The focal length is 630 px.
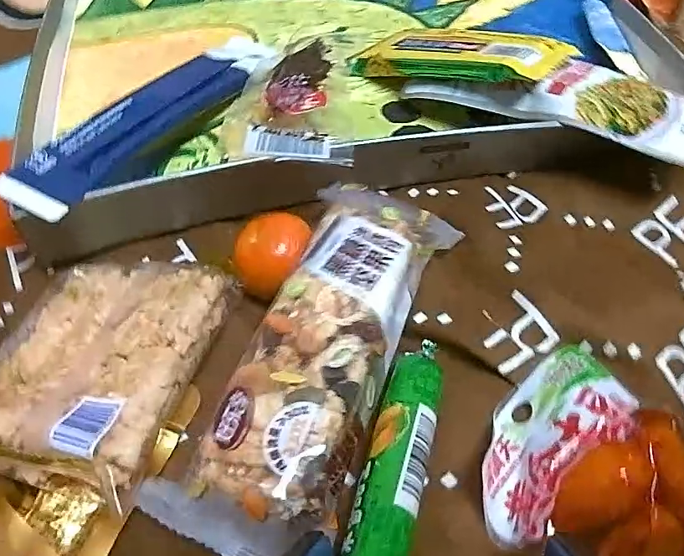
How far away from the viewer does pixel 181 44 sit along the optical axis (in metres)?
0.34

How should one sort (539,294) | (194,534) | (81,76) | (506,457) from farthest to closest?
(81,76), (539,294), (506,457), (194,534)

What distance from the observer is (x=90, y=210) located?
0.24m

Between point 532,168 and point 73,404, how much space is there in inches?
8.68

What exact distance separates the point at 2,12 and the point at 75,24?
55 millimetres

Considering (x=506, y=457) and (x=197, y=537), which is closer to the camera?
(x=197, y=537)

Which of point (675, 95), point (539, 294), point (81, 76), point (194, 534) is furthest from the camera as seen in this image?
point (81, 76)

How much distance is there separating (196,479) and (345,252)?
92mm

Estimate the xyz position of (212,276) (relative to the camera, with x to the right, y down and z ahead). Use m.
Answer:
(-0.046, -0.001, 0.219)

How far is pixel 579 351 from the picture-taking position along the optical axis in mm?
205

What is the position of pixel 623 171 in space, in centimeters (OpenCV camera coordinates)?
(13.2, -5.6, 27.5)

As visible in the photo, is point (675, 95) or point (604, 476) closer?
point (604, 476)

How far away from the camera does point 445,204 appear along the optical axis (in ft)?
0.88

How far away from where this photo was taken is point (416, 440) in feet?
0.58

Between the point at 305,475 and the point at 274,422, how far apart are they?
1.7cm

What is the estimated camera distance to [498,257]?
0.796 feet

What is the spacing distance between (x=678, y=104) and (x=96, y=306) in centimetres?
26.3

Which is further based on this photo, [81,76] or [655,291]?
[81,76]

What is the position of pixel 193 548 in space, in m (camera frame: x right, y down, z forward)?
(-0.042, 0.071, 0.154)

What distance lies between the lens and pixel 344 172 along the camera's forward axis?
0.850 feet

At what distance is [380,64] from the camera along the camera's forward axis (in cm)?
31.4

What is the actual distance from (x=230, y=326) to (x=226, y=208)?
6.1cm

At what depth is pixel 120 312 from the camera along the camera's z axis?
20.5 cm
